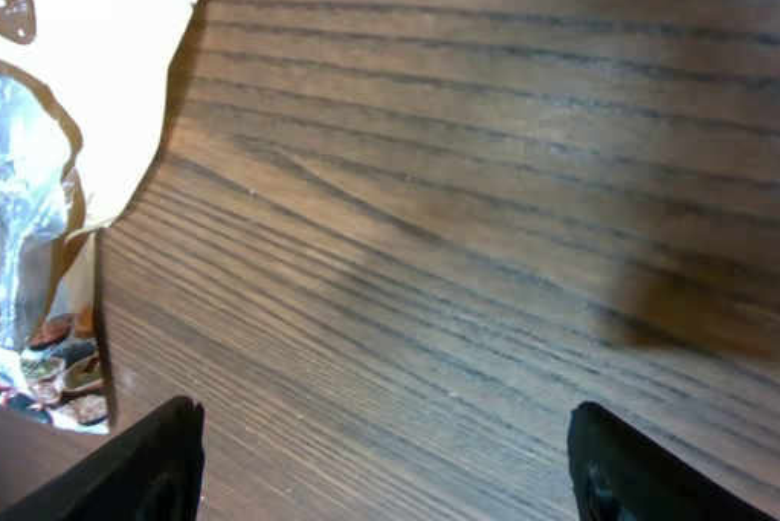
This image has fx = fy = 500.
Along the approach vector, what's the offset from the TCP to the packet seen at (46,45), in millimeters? Still 73 millimeters.
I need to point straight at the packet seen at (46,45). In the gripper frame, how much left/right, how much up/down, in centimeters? Go 9.8 centimeters to the left and 6.5 centimeters up.
